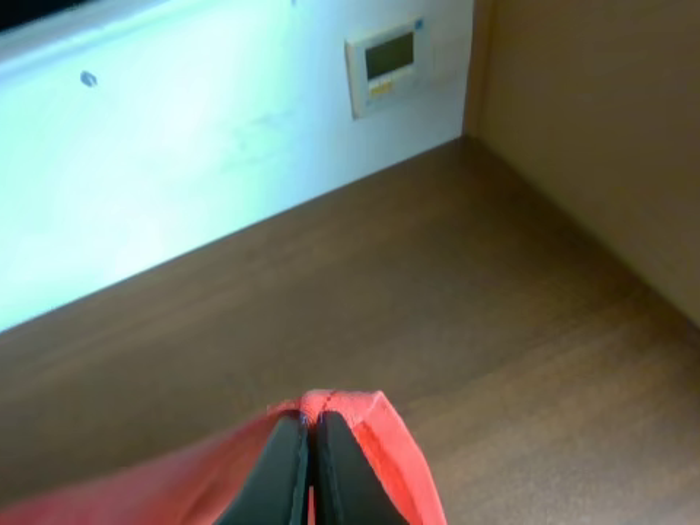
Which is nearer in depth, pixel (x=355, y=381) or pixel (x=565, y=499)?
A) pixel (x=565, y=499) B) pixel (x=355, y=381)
A)

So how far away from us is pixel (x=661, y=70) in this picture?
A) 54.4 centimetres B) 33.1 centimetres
A)

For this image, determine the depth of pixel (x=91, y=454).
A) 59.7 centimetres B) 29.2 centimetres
A)

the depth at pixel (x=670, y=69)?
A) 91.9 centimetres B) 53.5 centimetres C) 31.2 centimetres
B)

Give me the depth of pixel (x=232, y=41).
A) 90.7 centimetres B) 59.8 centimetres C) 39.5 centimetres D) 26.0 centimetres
B)

